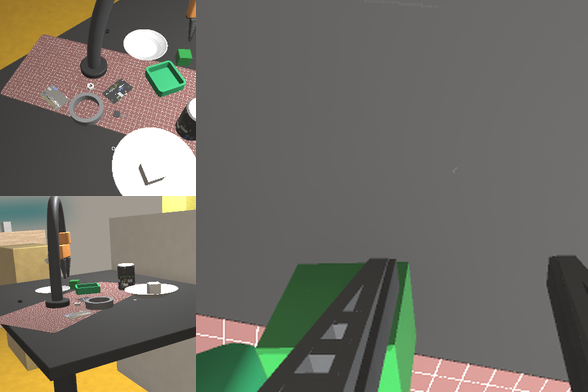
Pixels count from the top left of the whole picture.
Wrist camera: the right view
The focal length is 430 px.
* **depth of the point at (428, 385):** 19.4 cm
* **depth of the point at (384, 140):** 13.6 cm
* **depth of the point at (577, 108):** 12.0 cm
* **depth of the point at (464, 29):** 11.5 cm
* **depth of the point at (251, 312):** 18.2 cm
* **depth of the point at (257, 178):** 14.9 cm
